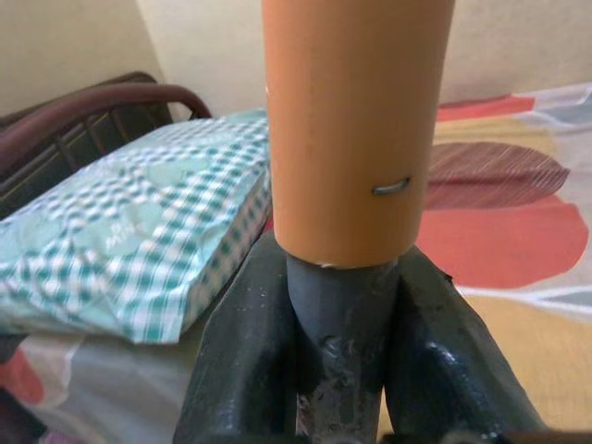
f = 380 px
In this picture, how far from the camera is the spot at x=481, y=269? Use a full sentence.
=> Along the camera's viewing axis, the spot at x=481, y=269 is 43.4 centimetres out.
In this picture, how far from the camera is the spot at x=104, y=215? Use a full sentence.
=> Along the camera's viewing axis, the spot at x=104, y=215 is 46.2 centimetres out.
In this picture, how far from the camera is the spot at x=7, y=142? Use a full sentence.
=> Along the camera's viewing axis, the spot at x=7, y=142 is 62.2 centimetres out.
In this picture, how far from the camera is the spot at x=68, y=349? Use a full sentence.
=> Along the camera's viewing axis, the spot at x=68, y=349 is 46.0 centimetres out.
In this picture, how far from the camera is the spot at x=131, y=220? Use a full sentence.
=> Along the camera's viewing axis, the spot at x=131, y=220 is 44.5 centimetres out.
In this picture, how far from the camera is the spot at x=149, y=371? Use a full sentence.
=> Along the camera's viewing axis, the spot at x=149, y=371 is 41.7 centimetres out.
